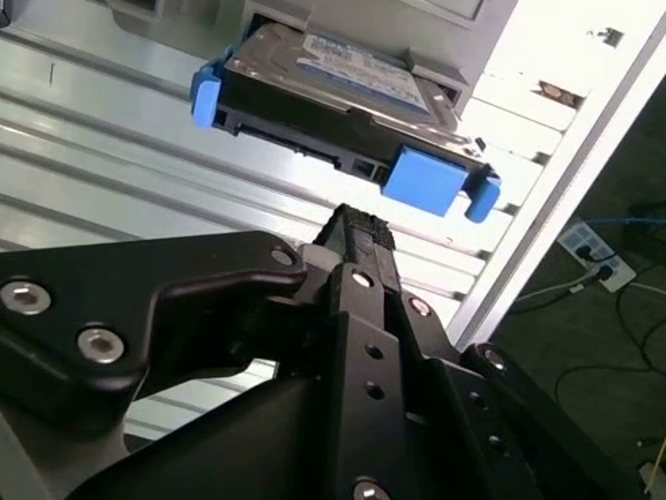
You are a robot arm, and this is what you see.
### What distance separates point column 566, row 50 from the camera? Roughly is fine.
0.33 m

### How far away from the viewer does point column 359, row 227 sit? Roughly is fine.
0.16 m

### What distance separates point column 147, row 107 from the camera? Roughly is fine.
0.35 m

